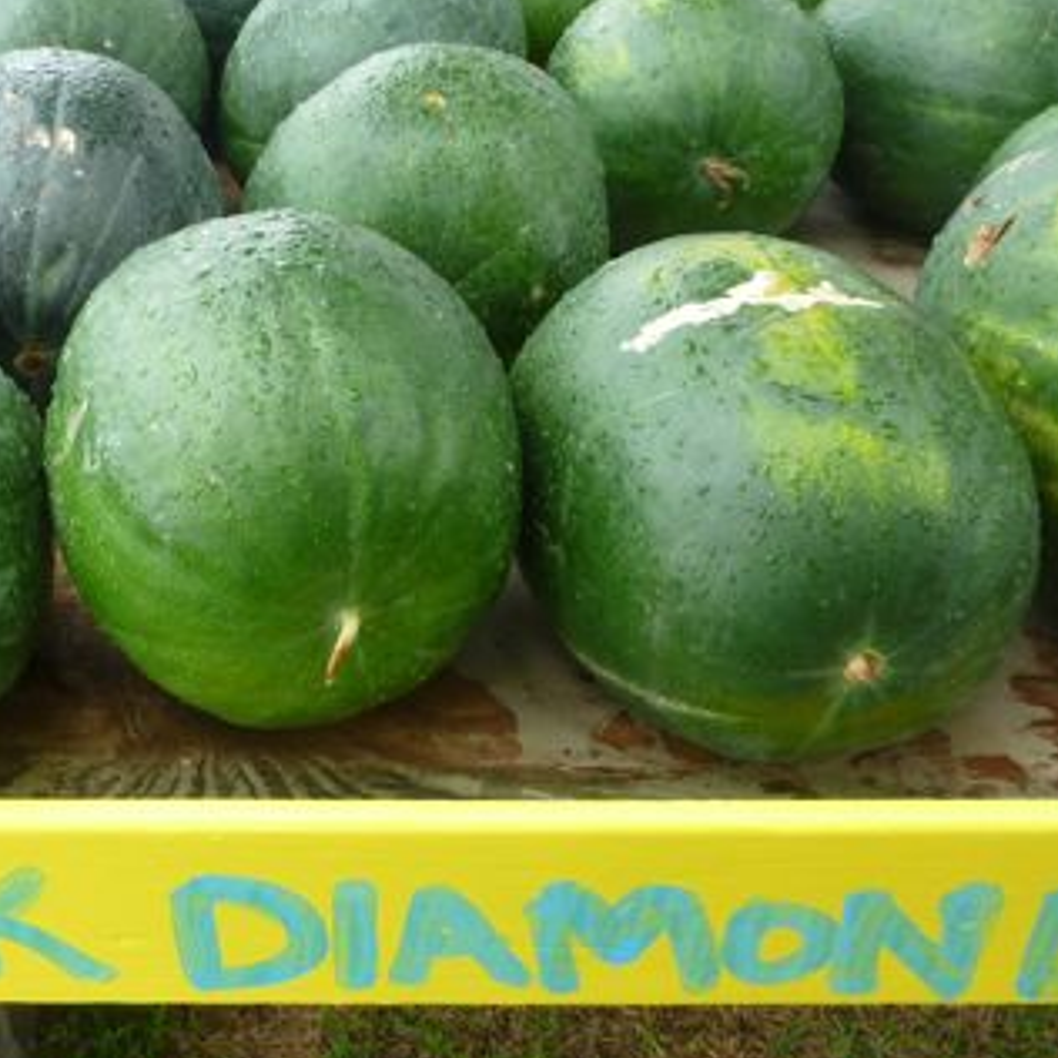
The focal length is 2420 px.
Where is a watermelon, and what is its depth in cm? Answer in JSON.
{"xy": [771, 497], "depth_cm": 121.8}
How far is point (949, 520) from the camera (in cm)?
121.6
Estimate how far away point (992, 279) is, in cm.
137.3
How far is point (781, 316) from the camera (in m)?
1.266
